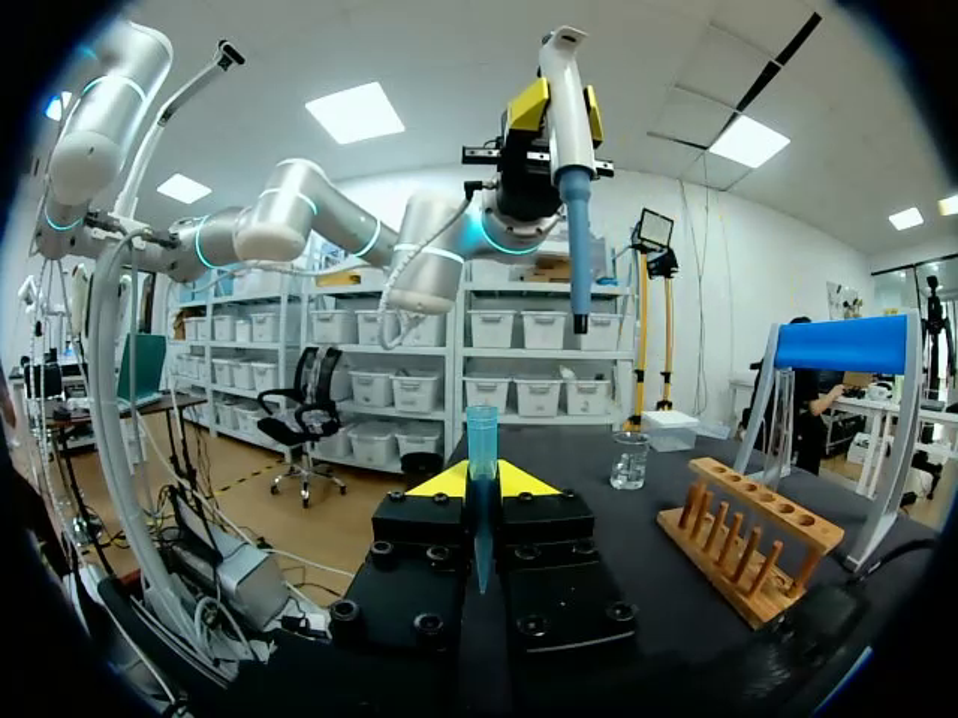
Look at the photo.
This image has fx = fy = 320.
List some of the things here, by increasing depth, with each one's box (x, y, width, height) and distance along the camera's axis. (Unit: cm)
1. white storage bin: [642, 410, 57, 42]; 57.9 cm
2. black office chair: [257, 347, 90, 162]; 175.3 cm
3. white storage bin: [566, 380, 45, 36]; 190.0 cm
4. white storage bin: [515, 377, 48, 40]; 190.3 cm
5. white storage bin: [576, 313, 47, 39]; 190.7 cm
6. white storage bin: [521, 311, 45, 38]; 194.3 cm
7. white storage bin: [392, 369, 48, 44]; 194.8 cm
8. white storage bin: [469, 310, 46, 39]; 196.5 cm
9. white storage bin: [464, 374, 46, 40]; 197.0 cm
10. white storage bin: [349, 422, 48, 46]; 197.7 cm
11. white storage bin: [349, 369, 45, 38]; 202.0 cm
12. white storage bin: [310, 310, 46, 34]; 203.1 cm
13. white storage bin: [395, 422, 47, 34]; 203.9 cm
14. white storage bin: [355, 310, 43, 36]; 204.7 cm
15. white storage bin: [250, 362, 28, 30]; 213.9 cm
16. white storage bin: [250, 313, 28, 30]; 216.6 cm
17. white storage bin: [235, 320, 16, 24]; 221.7 cm
18. white storage bin: [213, 359, 19, 28]; 222.3 cm
19. white storage bin: [213, 314, 22, 29]; 223.9 cm

